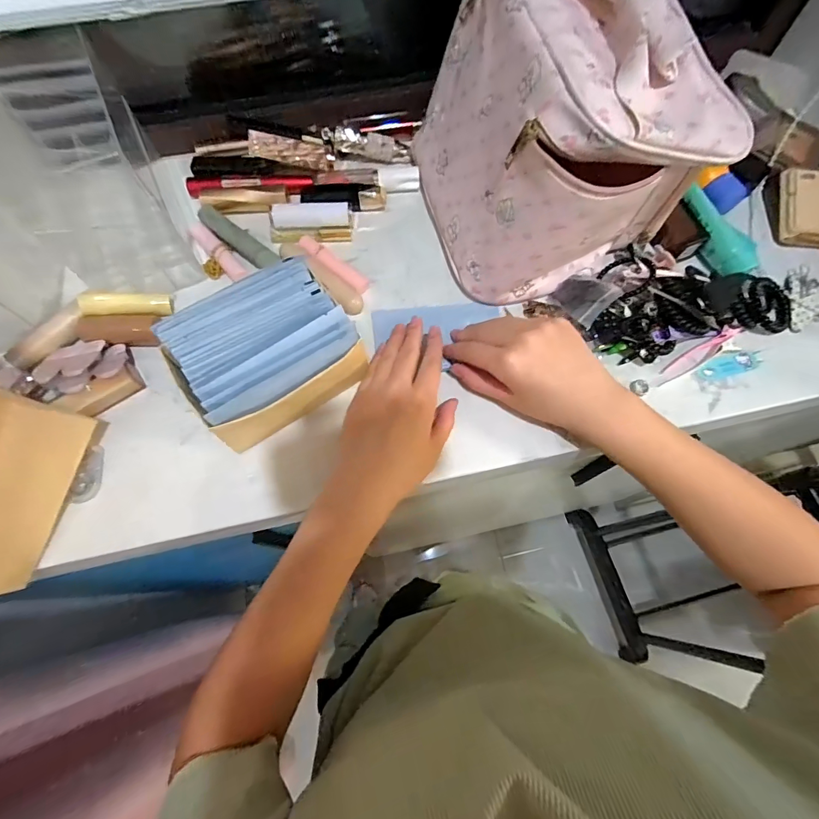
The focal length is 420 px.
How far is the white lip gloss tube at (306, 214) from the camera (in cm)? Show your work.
Opposite edges: (270, 217), (352, 215)
Physical size ≈ 8.2 cm
Size in pixels = √((352 − 270)² + (217 − 215)²) = 82 px
Distance = focal length × physical size ÷ size in pixels = 420 × 8.2 ÷ 82 = 42.0 cm
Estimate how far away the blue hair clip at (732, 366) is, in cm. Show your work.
Opposite edges: (696, 376), (758, 354)
Physical size ≈ 5.8 cm
Size in pixels = √((758 − 696)² + (376 − 354)²) = 66 px
Distance = focal length × physical size ÷ size in pixels = 420 × 5.8 ÷ 66 = 36.9 cm
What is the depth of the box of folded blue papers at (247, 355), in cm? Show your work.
Opposite edges: (188, 400), (343, 307)
Physical size ≈ 14.2 cm
Size in pixels = √((343 − 188)² + (400 − 307)²) = 181 px
Distance = focal length × physical size ÷ size in pixels = 420 × 14.2 ÷ 181 = 33.0 cm
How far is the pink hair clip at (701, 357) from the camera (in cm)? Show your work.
Opposite edges: (654, 384), (736, 329)
Physical size ≈ 8.6 cm
Size in pixels = √((736 − 654)² + (384 − 329)²) = 99 px
Distance = focal length × physical size ÷ size in pixels = 420 × 8.6 ÷ 99 = 36.5 cm
